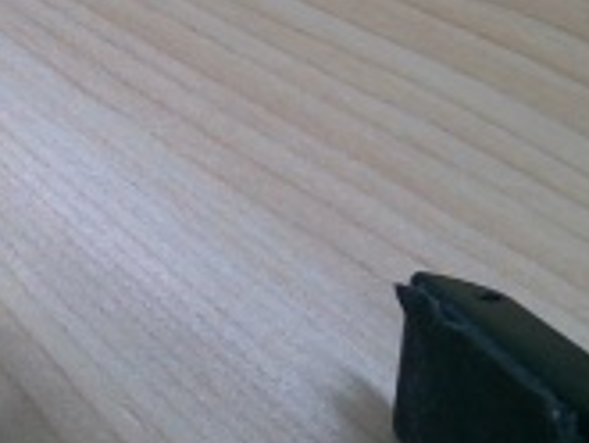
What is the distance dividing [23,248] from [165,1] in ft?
0.205

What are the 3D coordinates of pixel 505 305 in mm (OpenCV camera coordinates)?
(21, 9, 87)

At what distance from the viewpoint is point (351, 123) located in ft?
0.469

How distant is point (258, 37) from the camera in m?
0.152

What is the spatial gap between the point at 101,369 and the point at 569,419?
0.064 metres

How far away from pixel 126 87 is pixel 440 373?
0.266ft

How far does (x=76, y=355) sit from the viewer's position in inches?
4.24

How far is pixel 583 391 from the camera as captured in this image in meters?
0.069

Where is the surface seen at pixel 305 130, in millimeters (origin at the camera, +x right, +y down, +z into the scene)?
(1, -16, 141)

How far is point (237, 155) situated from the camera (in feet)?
0.441

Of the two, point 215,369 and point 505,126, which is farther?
point 505,126

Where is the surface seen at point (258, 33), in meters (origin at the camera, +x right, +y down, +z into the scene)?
(-0.008, -0.036, 0.152)

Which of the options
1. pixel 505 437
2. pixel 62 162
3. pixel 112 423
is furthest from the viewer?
pixel 62 162

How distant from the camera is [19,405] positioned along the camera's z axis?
102mm

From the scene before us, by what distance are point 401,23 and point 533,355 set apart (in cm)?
9.9

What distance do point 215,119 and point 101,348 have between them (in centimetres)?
4.8

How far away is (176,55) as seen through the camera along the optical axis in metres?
0.146

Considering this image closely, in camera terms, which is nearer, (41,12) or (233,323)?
(233,323)

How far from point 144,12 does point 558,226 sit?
8.3 cm

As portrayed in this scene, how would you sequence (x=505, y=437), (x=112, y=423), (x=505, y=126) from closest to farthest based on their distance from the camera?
(x=505, y=437), (x=112, y=423), (x=505, y=126)

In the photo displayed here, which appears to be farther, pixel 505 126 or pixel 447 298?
pixel 505 126

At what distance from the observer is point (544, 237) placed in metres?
0.136

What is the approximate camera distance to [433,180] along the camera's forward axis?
13.9 centimetres
